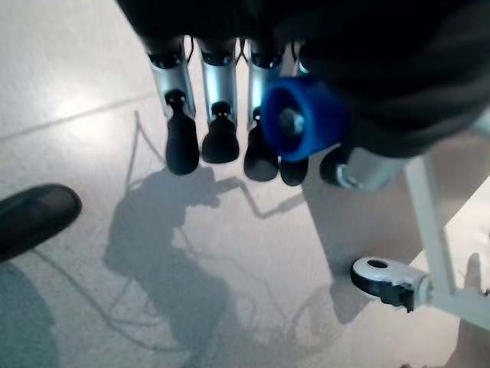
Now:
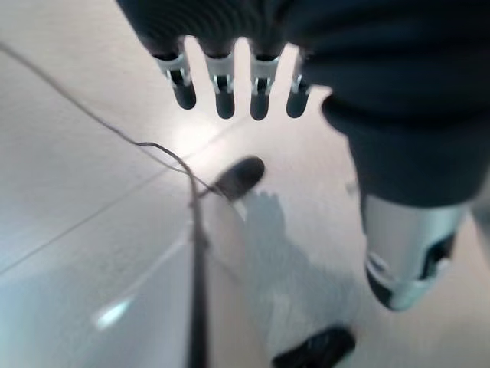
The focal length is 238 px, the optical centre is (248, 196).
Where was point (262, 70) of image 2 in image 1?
moved
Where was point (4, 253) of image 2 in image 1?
out of view
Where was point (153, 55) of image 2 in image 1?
on the gripper
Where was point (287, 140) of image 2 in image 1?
[125, 140]
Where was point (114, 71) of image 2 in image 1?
out of view
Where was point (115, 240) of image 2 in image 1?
out of view
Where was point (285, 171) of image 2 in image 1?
[115, 185]
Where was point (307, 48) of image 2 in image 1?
on the gripper
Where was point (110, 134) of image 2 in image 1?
out of view
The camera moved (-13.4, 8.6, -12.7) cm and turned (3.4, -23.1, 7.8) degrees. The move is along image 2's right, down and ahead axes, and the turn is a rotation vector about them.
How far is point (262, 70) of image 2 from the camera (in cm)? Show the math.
Same point in image 1: it moved, so can't triangulate
Estimated depth ≈ 14.1 cm
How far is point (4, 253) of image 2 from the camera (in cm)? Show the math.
Same point in image 1: out of view, so can't triangulate
Estimated depth ≈ 51.3 cm
